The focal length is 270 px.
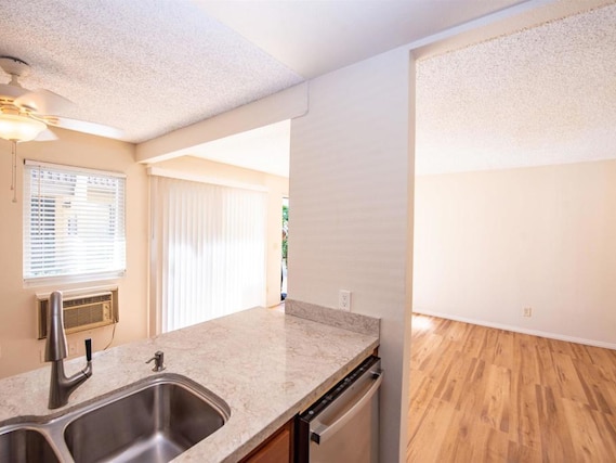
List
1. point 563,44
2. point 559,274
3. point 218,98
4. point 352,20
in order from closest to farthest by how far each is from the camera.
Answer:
point 352,20
point 563,44
point 218,98
point 559,274

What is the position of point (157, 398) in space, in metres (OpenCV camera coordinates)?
(-0.58, 0.64, 1.04)

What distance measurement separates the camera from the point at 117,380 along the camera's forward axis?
100 cm

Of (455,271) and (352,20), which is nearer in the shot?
(352,20)

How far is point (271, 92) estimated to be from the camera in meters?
1.89

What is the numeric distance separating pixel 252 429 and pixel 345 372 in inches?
20.0

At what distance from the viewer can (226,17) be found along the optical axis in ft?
3.96

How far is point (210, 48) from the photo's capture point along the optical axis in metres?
1.41

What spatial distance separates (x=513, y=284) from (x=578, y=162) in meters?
1.81

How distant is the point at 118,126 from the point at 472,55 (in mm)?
2864

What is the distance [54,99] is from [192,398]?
1.56 metres

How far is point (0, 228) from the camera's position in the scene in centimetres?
231

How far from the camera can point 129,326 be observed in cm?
312

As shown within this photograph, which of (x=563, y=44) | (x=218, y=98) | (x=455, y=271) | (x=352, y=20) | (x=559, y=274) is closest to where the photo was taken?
(x=352, y=20)

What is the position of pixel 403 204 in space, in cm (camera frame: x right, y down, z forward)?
(47, -13, 135)

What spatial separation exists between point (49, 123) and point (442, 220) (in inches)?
192

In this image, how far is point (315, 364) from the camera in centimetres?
112

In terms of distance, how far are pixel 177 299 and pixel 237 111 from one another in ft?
8.11

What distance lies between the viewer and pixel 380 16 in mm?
1191

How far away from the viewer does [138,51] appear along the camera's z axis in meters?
1.43

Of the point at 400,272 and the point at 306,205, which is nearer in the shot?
the point at 400,272

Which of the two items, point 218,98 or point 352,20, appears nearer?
point 352,20

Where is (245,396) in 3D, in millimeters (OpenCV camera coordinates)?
(-210, 548, 908)
